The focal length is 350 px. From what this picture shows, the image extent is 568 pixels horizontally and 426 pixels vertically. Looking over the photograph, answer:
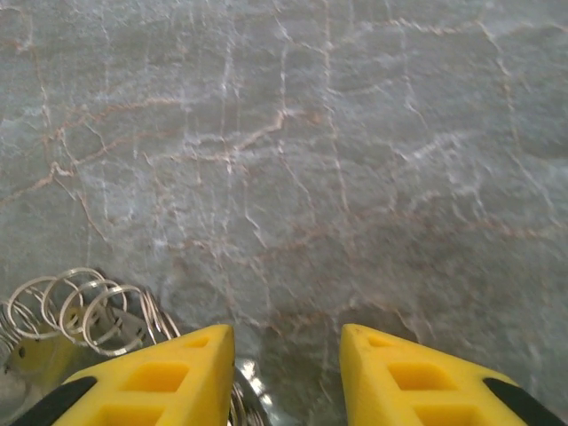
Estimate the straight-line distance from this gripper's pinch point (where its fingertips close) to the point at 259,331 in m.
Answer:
0.015

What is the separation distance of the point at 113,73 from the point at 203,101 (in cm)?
4.8

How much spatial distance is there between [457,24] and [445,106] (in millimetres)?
23

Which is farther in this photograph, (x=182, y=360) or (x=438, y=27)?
(x=438, y=27)

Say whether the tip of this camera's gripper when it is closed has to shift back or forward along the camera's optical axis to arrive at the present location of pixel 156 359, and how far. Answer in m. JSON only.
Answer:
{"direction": "back", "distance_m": 0.023}

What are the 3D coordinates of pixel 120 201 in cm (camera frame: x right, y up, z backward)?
(-6.4, 0.3, -13.1)

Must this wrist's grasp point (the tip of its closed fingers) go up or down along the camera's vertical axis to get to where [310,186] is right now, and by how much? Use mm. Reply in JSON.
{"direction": "up", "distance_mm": 42}

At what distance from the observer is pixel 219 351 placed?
75 mm

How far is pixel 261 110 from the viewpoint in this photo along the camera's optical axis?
112 millimetres

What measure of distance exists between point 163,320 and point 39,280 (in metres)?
0.068

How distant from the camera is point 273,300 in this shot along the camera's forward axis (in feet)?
0.342

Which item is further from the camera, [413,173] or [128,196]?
[128,196]

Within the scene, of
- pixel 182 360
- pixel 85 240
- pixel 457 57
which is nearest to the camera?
pixel 182 360

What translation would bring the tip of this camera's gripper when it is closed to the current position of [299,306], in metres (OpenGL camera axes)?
(0.003, 0.007, -0.008)

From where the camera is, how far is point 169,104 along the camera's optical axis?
0.126 m

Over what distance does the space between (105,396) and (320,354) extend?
0.057 m

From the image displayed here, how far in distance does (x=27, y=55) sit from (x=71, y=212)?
0.084 metres

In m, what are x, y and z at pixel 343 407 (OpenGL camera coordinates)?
(0.015, -0.054, -0.094)

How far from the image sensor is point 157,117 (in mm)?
128

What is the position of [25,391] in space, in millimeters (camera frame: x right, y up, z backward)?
(-105, -73, -138)

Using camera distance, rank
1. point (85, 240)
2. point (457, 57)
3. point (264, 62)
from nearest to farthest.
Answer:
1. point (457, 57)
2. point (264, 62)
3. point (85, 240)

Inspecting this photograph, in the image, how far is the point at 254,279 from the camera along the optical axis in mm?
107

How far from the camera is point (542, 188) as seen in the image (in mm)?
81

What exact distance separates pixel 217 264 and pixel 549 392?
9.2cm

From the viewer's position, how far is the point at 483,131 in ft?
0.285

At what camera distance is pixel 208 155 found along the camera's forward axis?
11.8cm
